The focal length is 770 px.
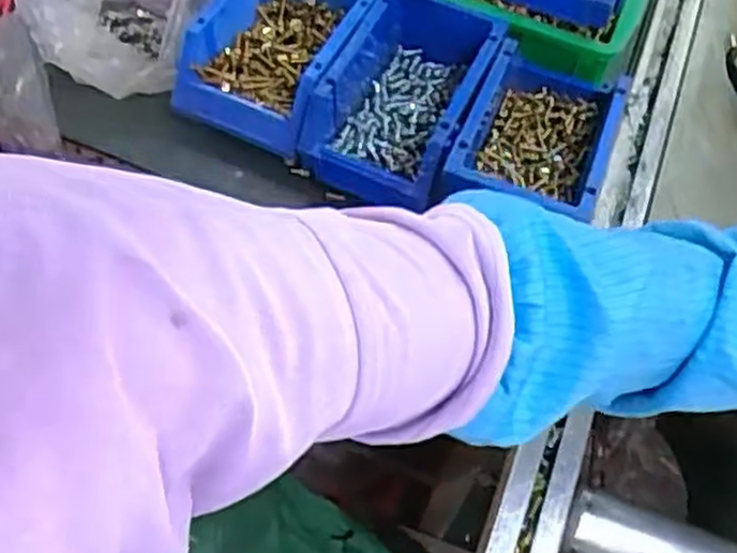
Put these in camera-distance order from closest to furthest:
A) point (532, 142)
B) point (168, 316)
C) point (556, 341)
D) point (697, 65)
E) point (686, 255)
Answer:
1. point (168, 316)
2. point (556, 341)
3. point (686, 255)
4. point (532, 142)
5. point (697, 65)

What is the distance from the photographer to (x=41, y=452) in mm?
174

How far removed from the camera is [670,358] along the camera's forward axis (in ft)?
1.187

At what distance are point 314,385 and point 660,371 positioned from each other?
198mm

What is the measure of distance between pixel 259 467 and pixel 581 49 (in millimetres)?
454

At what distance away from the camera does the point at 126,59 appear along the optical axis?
0.607 meters

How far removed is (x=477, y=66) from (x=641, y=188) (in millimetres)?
179

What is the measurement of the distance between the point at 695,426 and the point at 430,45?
1.976ft

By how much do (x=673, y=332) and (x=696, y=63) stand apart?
1.429ft

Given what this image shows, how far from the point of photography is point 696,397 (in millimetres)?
372

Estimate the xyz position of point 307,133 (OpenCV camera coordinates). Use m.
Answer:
(-0.044, -0.107, 0.563)

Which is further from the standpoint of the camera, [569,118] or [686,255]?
[569,118]

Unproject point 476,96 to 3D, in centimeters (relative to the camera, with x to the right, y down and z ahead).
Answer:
(7.8, -13.0, 53.9)

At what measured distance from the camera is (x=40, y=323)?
7.02 inches

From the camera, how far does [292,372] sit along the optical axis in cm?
24.2

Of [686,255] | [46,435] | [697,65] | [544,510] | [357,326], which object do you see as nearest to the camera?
[46,435]

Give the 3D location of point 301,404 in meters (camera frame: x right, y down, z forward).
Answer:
(-0.020, 0.039, 0.248)

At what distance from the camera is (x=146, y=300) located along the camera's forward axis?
0.196 meters

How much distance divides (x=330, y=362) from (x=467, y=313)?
0.065 meters

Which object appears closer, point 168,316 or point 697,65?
point 168,316

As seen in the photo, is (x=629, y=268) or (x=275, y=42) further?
(x=275, y=42)

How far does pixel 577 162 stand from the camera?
565 millimetres

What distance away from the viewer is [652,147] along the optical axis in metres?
0.638
